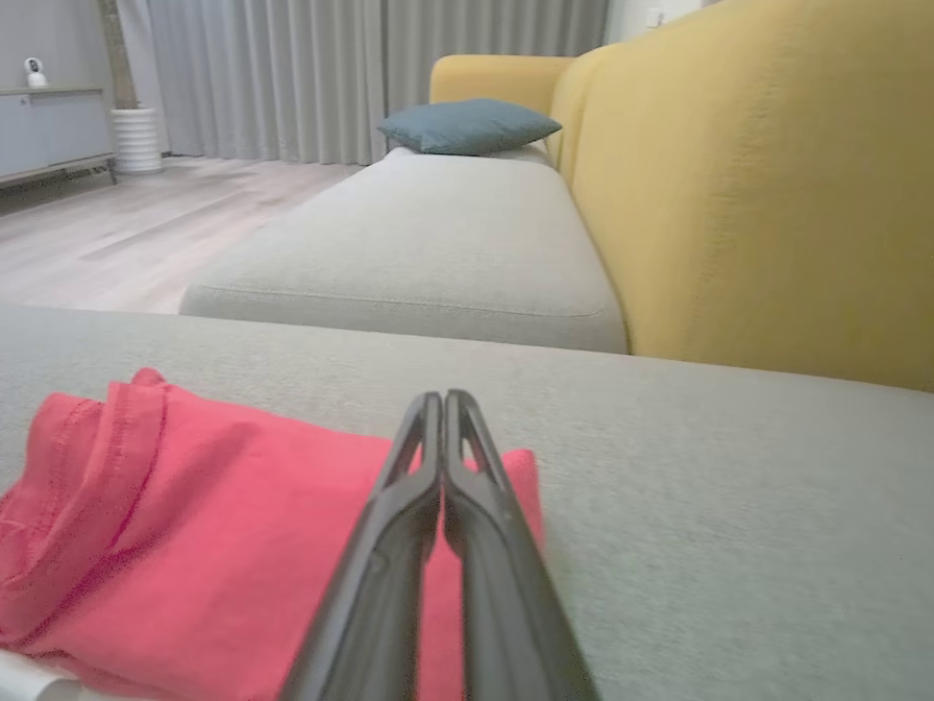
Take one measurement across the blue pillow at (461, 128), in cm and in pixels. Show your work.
True size ≈ 53.2 cm
Edges: (388, 136), (551, 119)
Apparent size = √((551 − 388)² + (136 − 119)²) = 164 px
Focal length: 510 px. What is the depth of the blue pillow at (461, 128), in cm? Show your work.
Depth = focal length × true size ÷ apparent size = 510 × 53.2 ÷ 164 = 165.4 cm
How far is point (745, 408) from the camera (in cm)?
33.5
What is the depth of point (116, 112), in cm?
284.5
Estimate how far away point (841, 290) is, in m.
0.452
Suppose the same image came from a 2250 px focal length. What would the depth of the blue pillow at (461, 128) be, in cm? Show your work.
Depth = focal length × true size ÷ apparent size = 2250 × 53.2 ÷ 164 = 729.9 cm
